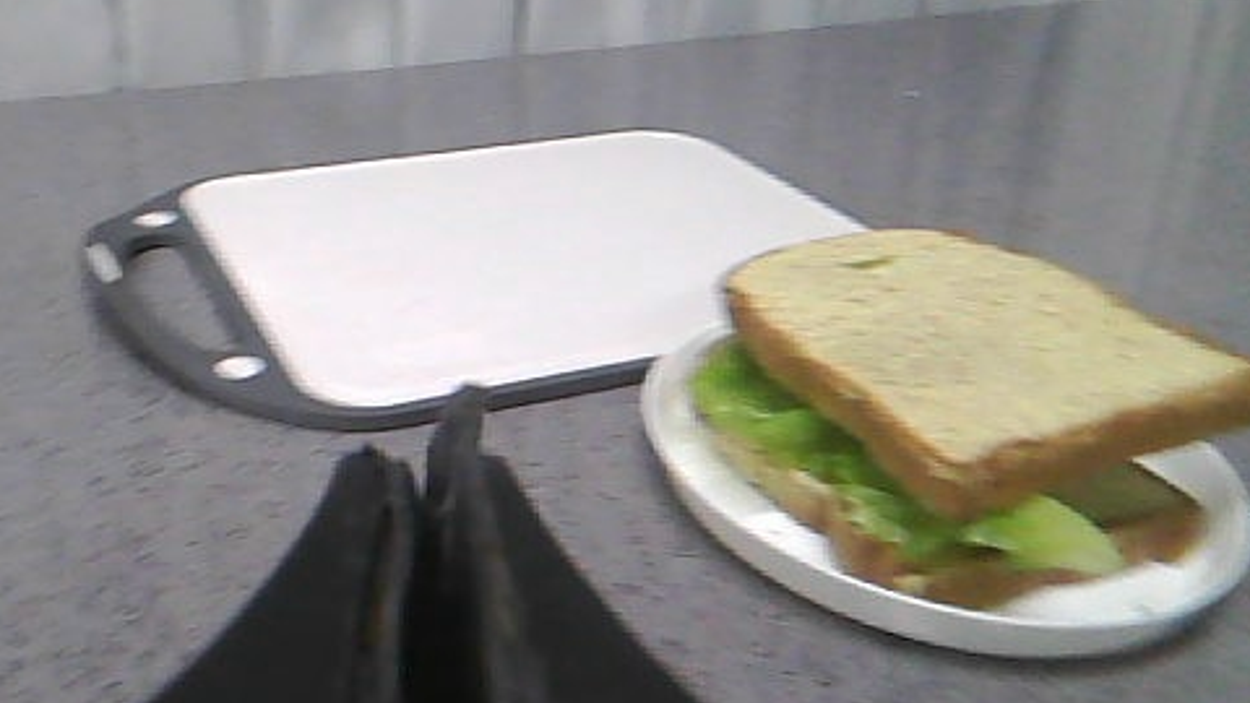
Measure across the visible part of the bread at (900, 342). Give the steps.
Physical span ≈ 13.9 cm
Endpoints: (740, 265), (1134, 455)
Span in the image = √((1134 - 740)² + (455 - 265)²) = 437 px
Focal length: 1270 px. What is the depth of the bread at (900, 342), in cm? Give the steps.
Depth = focal length · physical span / span in the image = 1270 · 13.9 / 437 = 40.4 cm
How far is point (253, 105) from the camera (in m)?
0.785
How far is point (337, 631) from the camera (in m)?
0.082
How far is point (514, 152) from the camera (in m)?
0.699
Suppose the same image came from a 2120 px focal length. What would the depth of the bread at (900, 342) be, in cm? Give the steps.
Depth = focal length · physical span / span in the image = 2120 · 13.9 / 437 = 67.4 cm
